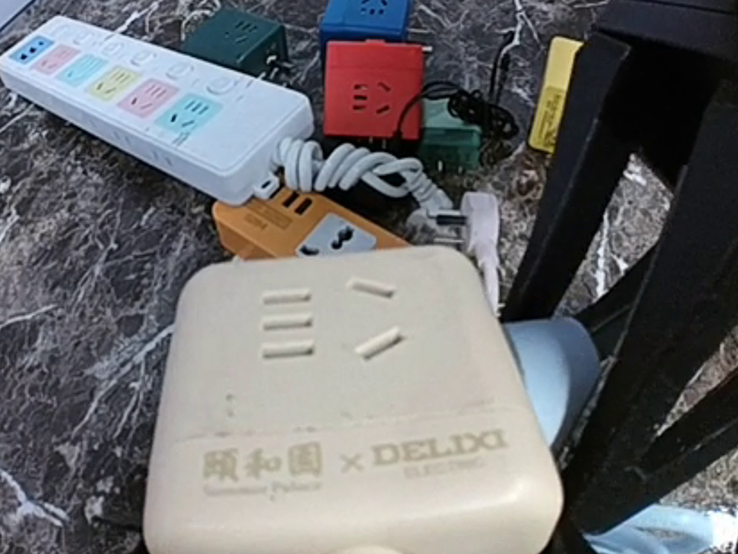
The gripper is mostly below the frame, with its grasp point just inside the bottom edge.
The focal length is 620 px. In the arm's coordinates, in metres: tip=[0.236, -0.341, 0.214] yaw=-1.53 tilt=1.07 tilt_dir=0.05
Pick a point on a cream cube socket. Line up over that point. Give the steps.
Cream cube socket: pixel (355, 483)
Where the gripper would land: (368, 550)
Gap right in the picture ≈ -0.001 m
Gap up in the picture ≈ 0.005 m
Picture right, in the arm's axes = (cos(yaw), sin(yaw)) = (cos(-1.53), sin(-1.53)) = (0.041, -0.999)
Picture up, in the arm's axes = (-sin(yaw), cos(yaw)) = (0.999, 0.041)
Move = gap right × picture right + gap up × picture up = -0.001 × (0.041, -0.999) + 0.005 × (0.999, 0.041) = (0.005, 0.001) m
New position = tip + move = (0.236, -0.341) + (0.005, 0.001) = (0.241, -0.340) m
Distance to move = √(0.005² + 0.001²) = 0.005 m
Lined up before the move (within 0.02 m)? 0.005 < 0.02, so yes
